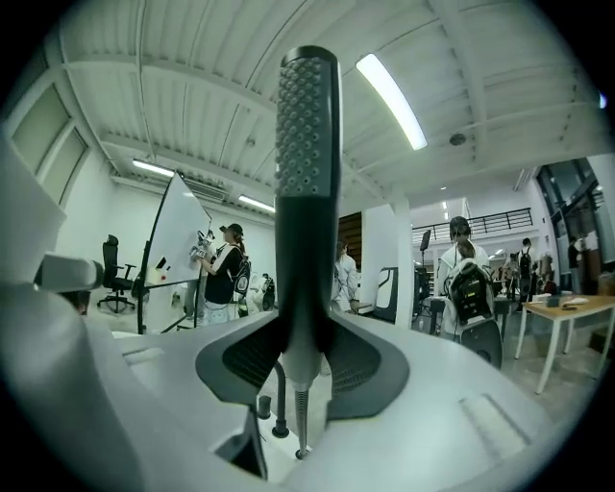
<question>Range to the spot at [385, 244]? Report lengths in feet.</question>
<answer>10.1 feet</answer>
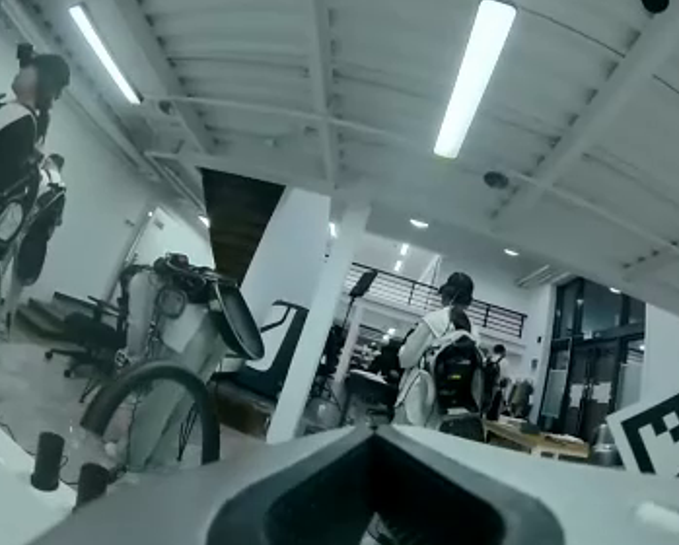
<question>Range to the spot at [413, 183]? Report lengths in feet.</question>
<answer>9.7 feet</answer>
